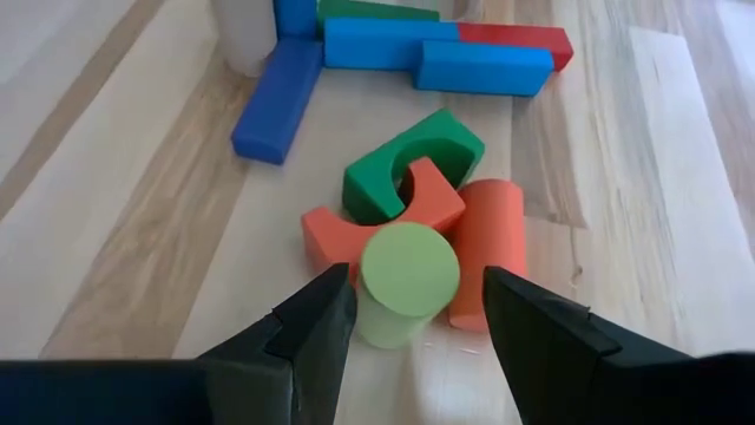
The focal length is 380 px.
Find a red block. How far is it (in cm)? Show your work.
Position in the image: (523, 36)
Edge pixels: (478, 23), (572, 53)
Size in the image = sqrt((572 - 478)**2 + (53 - 23)**2) = 99 px
Physical size ~ 6.1 cm
Distance from the camera = focal length * physical size / size in the image = 380 * 6.1 / 99 = 23.4 cm
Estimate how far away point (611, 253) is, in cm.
18.9
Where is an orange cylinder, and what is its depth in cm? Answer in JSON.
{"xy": [488, 231], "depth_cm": 15.5}
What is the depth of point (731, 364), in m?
0.038
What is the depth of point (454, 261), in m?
0.114
